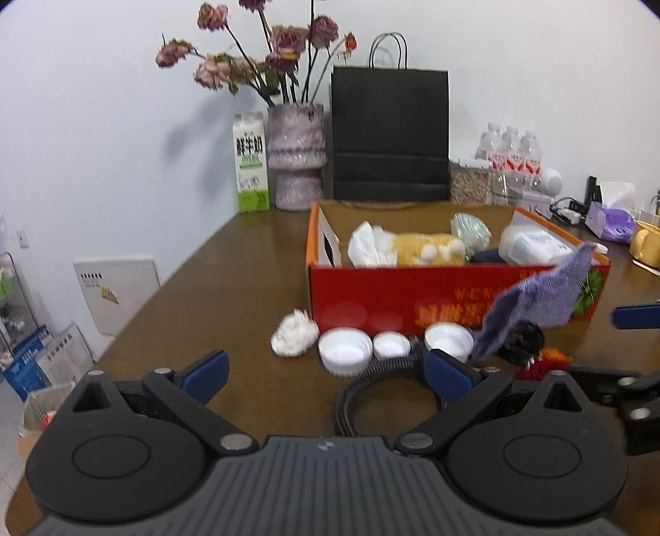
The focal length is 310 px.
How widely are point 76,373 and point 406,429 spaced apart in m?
1.445

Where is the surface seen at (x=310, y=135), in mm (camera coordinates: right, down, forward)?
(-35, -298, 602)

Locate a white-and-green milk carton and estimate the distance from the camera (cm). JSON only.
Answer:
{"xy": [250, 163], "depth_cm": 64.8}

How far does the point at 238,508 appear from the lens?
39 mm

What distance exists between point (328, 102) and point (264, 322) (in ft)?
1.944

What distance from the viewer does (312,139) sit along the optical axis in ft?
1.994

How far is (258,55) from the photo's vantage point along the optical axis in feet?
2.013

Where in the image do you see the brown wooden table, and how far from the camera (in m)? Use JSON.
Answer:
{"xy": [231, 280], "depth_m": 0.377}

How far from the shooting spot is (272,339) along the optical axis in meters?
0.250

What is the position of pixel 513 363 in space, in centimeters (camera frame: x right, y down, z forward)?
(15.7, 7.4, 21.9)

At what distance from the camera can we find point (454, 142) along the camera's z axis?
2.260 ft

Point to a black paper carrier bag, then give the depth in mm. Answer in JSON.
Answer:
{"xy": [390, 132], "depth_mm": 595}

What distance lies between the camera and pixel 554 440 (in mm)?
48

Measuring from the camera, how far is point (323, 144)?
0.636 meters

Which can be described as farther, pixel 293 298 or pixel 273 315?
pixel 293 298

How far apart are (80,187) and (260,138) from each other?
2.334 feet

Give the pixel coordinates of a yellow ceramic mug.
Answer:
(646, 243)

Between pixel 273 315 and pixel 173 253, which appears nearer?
pixel 273 315

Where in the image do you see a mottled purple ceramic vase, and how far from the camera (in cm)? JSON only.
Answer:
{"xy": [296, 155], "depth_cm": 61.4}

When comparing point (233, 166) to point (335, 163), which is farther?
point (233, 166)

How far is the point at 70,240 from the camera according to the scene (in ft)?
2.823

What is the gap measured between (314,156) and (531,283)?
21.57 inches
